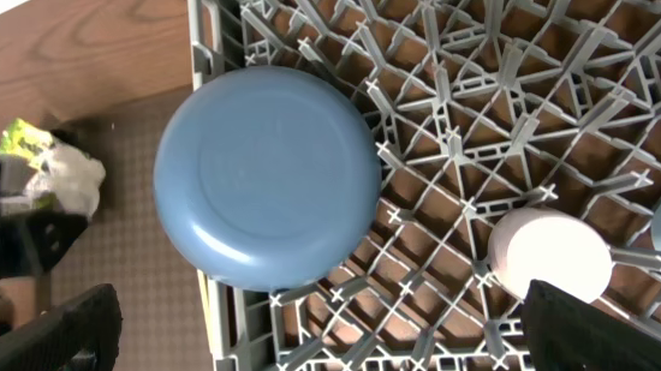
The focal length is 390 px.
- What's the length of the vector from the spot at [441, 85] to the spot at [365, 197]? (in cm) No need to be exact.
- 12 centimeters
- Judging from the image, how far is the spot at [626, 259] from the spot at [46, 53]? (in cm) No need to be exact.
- 76 centimeters
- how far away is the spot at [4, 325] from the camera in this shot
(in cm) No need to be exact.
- 54 centimeters
